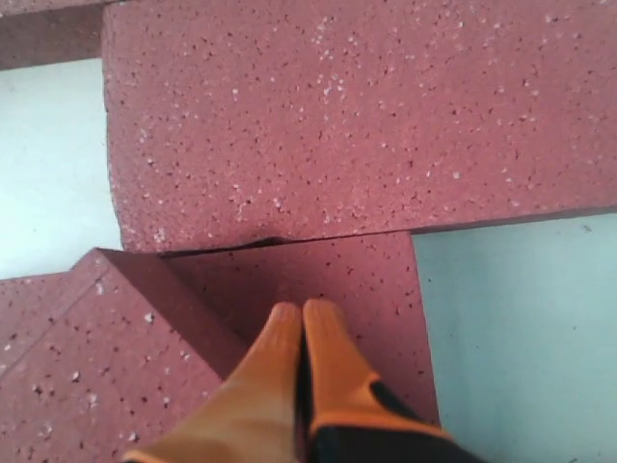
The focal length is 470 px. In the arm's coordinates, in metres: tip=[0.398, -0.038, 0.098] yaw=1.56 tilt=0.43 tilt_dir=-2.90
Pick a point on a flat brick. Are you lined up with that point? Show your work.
Flat brick: pixel (328, 275)
Spot straight below the gripper: (322, 301)
Offset right in the picture: about 0.002 m
Offset up in the picture: about 0.010 m
Picture right, in the arm's axes = (cos(yaw), sin(yaw)) = (cos(1.56), sin(1.56)) = (0.011, 1.000)
Picture up, in the arm's axes = (-sin(yaw), cos(yaw)) = (-1.000, 0.011)
Move = offset right * picture right + offset up * picture up = 0.002 * (0.011, 1.000) + 0.010 * (-1.000, 0.011) = (-0.010, 0.002) m
New position = tip + move = (0.398, -0.038) + (-0.010, 0.002) = (0.388, -0.036) m
Distance to move = sqrt((-0.010)^2 + 0.002^2) = 0.010 m
Lined up (within 0.02 m)? 0.010 < 0.02, so yes
